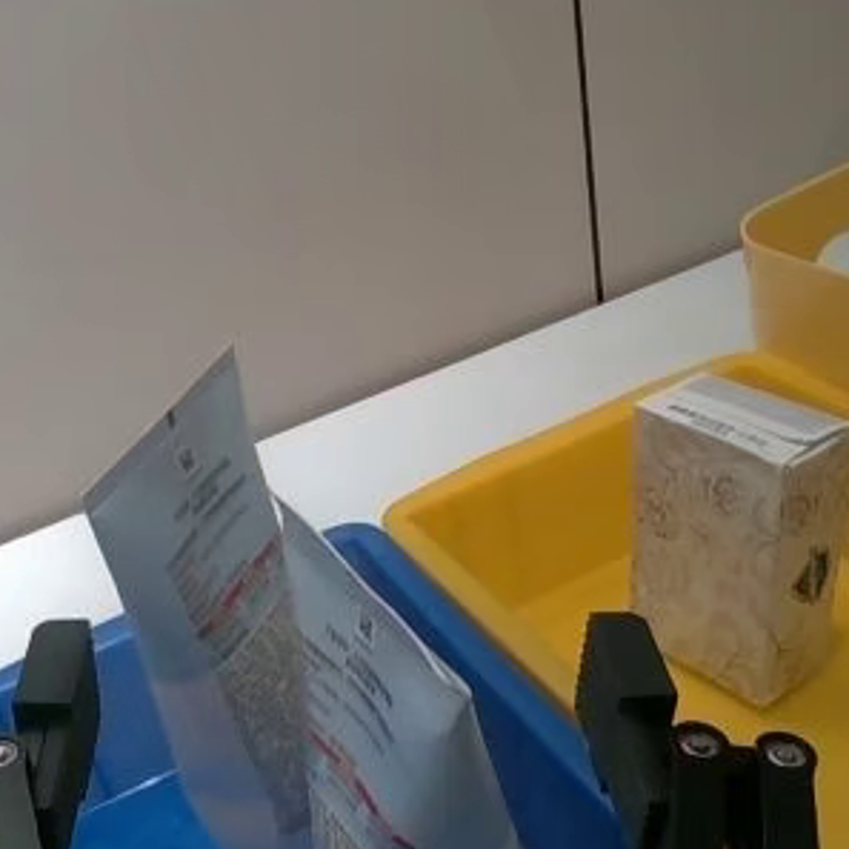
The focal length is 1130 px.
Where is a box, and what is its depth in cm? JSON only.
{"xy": [741, 473], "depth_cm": 33.7}
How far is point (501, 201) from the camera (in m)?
0.611
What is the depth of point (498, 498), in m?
0.417
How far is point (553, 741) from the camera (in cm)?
29.0
